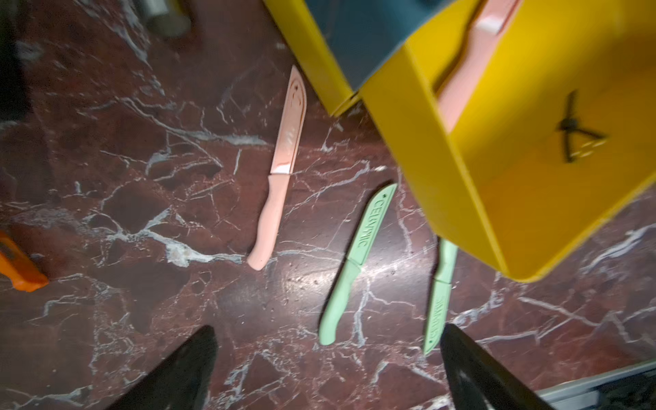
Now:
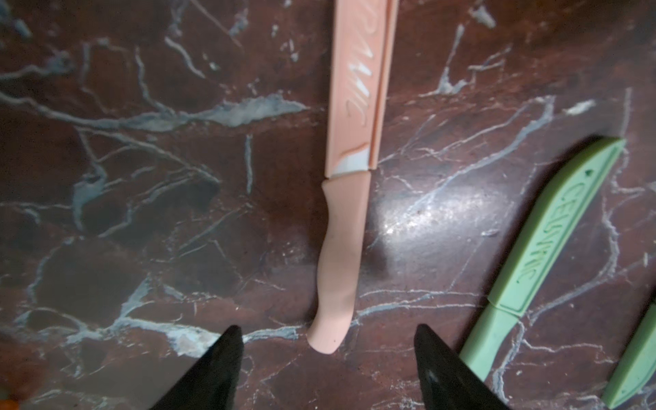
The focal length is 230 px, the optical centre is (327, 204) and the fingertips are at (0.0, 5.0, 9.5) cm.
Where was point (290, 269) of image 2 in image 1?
[245, 218]
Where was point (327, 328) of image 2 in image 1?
[259, 252]
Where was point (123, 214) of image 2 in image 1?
[170, 171]
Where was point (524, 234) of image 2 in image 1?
[360, 221]
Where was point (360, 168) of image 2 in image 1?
[285, 172]
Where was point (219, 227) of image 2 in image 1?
[215, 188]
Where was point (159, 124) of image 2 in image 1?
[202, 136]
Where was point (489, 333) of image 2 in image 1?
[345, 277]
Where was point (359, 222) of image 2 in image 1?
[282, 197]
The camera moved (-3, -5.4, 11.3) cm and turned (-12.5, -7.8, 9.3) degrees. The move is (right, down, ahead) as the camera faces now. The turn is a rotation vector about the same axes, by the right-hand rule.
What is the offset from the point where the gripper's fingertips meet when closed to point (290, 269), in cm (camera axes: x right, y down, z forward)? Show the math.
Match in image 1: (245, 218)
Lens distortion: small
Corrected for the turn = (245, 218) rotated by (12.5, 7.8, -9.3) degrees = (278, 178)
Disparity in y = 178 − 269 = -91 px
Pixels from centre = 178 − 204 = -26 px
Depth = (focal length × move down − pixels from centre × move ahead) ÷ disparity = (230 × (-5.4) − (-26) × 11.3) ÷ (-91) = (-1242 − (-293.8)) ÷ (-91) = -948.2 ÷ (-91) = 10.4 cm
Right of the camera ≈ -1.6 cm
Down from the camera ≈ 2.8 cm
Offset = (right, down, depth) − fingertips = (-1.6, 2.8, 10.4) − (0.0, 5.0, 9.5) = (-1.6, -2.2, 0.9) cm
Between the fingers? no
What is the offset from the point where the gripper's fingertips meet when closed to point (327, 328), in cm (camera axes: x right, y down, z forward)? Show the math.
Match in image 1: (259, 252)
Lens distortion: small
Corrected for the turn = (259, 252) rotated by (12.5, 7.8, -9.3) degrees = (297, 208)
Disparity in y = 208 − 328 = -120 px
Pixels from centre = 208 − 204 = 4 px
Depth = (focal length × move down − pixels from centre × move ahead) ÷ disparity = (230 × (-5.4) − 4 × 11.3) ÷ (-120) = (-1242 − 45.2) ÷ (-120) = -1287.2 ÷ (-120) = 10.7 cm
Right of the camera ≈ 0.0 cm
Down from the camera ≈ 5.4 cm
Offset = (right, down, depth) − fingertips = (0.0, 5.4, 10.7) − (0.0, 5.0, 9.5) = (0.0, 0.4, 1.2) cm
Between the fingers? maybe
